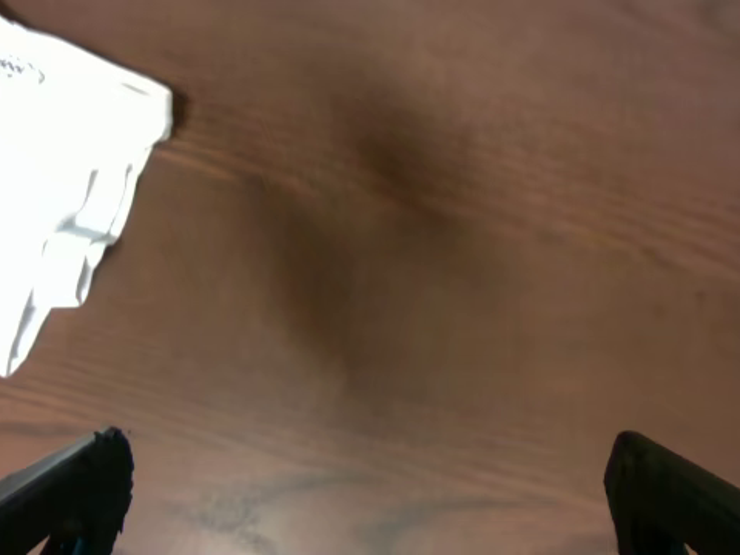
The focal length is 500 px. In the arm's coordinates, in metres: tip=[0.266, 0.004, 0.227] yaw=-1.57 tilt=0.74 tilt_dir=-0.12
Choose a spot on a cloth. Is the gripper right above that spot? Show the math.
Cloth: pixel (14, 125)
Where the gripper would land: (321, 428)
Offset right in the picture ~ -0.201 m
Offset up in the picture ~ 0.183 m
Picture right, in the arm's axes = (cos(yaw), sin(yaw)) = (cos(-1.57), sin(-1.57)) = (0.001, -1.000)
Picture up, in the arm's axes = (-sin(yaw), cos(yaw)) = (1.000, 0.001)
Move = offset right * picture right + offset up * picture up = -0.201 * (0.001, -1.000) + 0.183 * (1.000, 0.001) = (0.183, 0.201) m
Goal = tip + move = (0.266, 0.004) + (0.183, 0.201) = (0.449, 0.205) m
Distance to move = sqrt(0.183**2 + 0.201**2) = 0.272 m
Lined up (within 0.02 m)? 0.272 >= 0.02, so no
